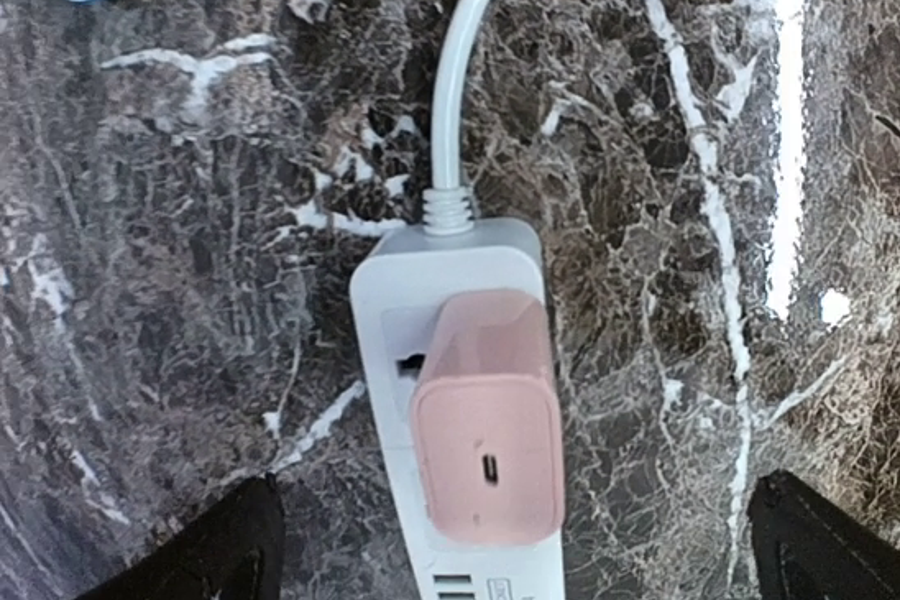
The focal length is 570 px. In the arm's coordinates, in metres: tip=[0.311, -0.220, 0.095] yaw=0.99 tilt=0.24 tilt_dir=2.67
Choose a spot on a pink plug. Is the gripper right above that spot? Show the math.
Pink plug: pixel (486, 421)
Spot straight below the gripper: (525, 491)
Gap right in the image ≈ -0.007 m
Gap up in the image ≈ 0.017 m
Image right, in the arm's axes = (cos(yaw), sin(yaw)) = (cos(0.99), sin(0.99)) = (0.549, 0.836)
Image up, in the arm's axes = (-sin(yaw), cos(yaw)) = (-0.836, 0.549)
Move = gap right × image right + gap up × image up = -0.007 × (0.549, 0.836) + 0.017 × (-0.836, 0.549) = (-0.018, 0.003) m
New position = tip + move = (0.311, -0.220) + (-0.018, 0.003) = (0.293, -0.217) m
Distance to move = √((-0.018)² + 0.003²) = 0.018 m
Lined up (within 0.02 m)? 0.018 < 0.02, so yes
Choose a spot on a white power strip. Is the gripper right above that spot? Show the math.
White power strip: pixel (386, 314)
Spot straight below the gripper: (525, 491)
Gap right in the image ≈ -0.035 m
Gap up in the image ≈ 0.022 m
Image right, in the arm's axes = (cos(yaw), sin(yaw)) = (cos(0.99), sin(0.99)) = (0.549, 0.836)
Image up, in the arm's axes = (-sin(yaw), cos(yaw)) = (-0.836, 0.549)
Move = gap right × image right + gap up × image up = -0.035 × (0.549, 0.836) + 0.022 × (-0.836, 0.549) = (-0.038, -0.017) m
New position = tip + move = (0.311, -0.220) + (-0.038, -0.017) = (0.273, -0.237) m
Distance to move = √((-0.038)² + (-0.017)²) = 0.042 m
Lined up (within 0.02 m)? 0.042 ≥ 0.02, so no
